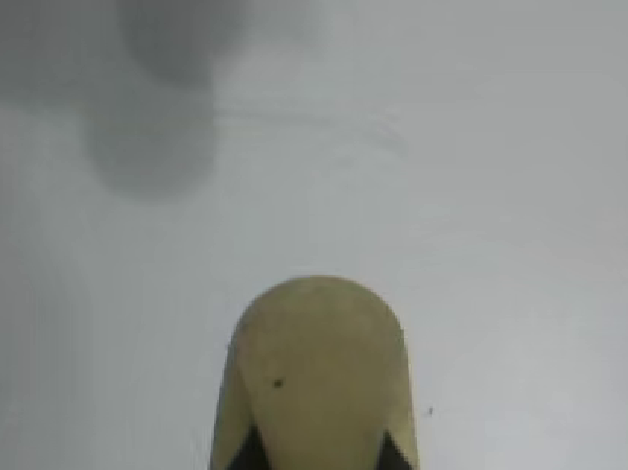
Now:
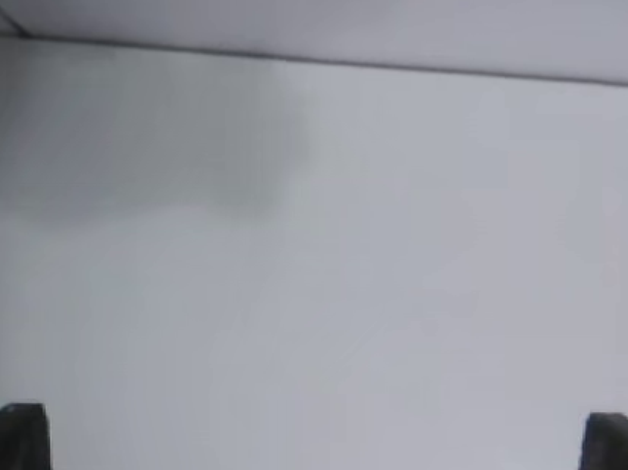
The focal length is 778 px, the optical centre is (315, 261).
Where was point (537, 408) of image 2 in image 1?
out of view
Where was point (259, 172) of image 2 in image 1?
out of view
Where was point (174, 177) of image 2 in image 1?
out of view
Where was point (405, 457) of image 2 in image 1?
[505, 92]
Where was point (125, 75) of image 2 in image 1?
out of view
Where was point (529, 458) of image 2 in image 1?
out of view
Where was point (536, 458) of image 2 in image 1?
out of view
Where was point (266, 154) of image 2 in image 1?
out of view
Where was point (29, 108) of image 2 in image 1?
out of view
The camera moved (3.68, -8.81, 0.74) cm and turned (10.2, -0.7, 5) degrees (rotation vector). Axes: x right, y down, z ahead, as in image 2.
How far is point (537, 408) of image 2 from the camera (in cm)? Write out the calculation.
Match in image 1: out of view, so can't triangulate
Depth ≈ 28.7 cm
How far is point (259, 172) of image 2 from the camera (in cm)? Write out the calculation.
Match in image 1: out of view, so can't triangulate
Depth ≈ 29.3 cm
